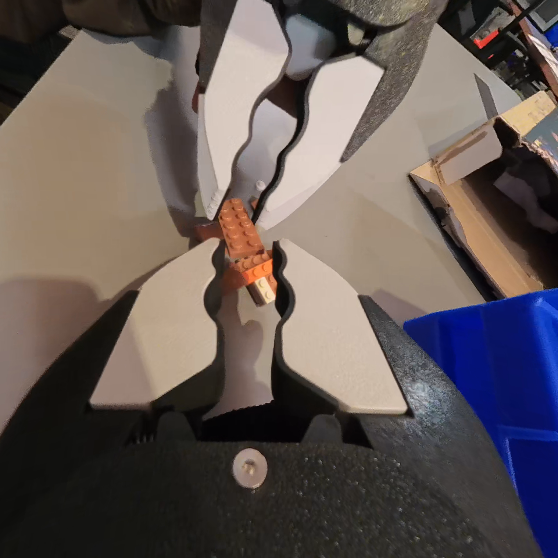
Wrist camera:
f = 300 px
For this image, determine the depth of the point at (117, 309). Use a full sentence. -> The point at (117, 309) sits 3.3 in from the camera.
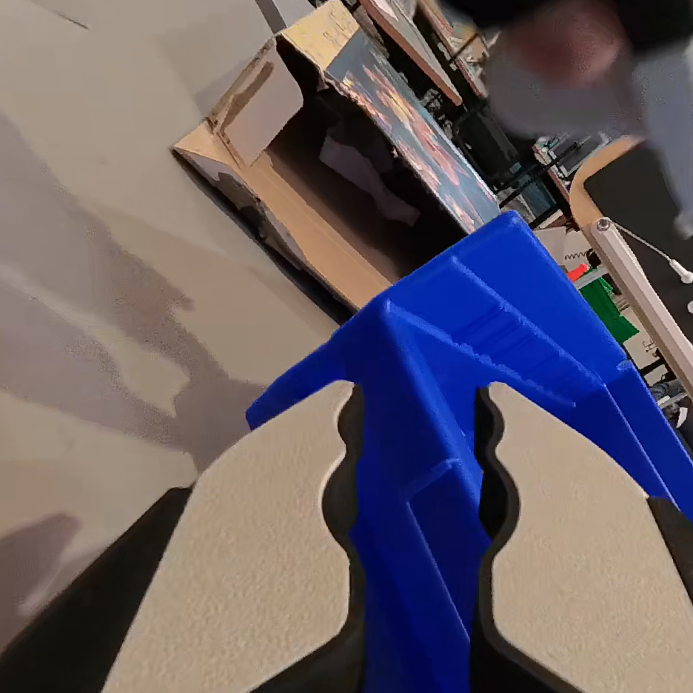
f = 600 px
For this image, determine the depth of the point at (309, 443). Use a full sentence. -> The point at (309, 443) sits 4.2 in from the camera.
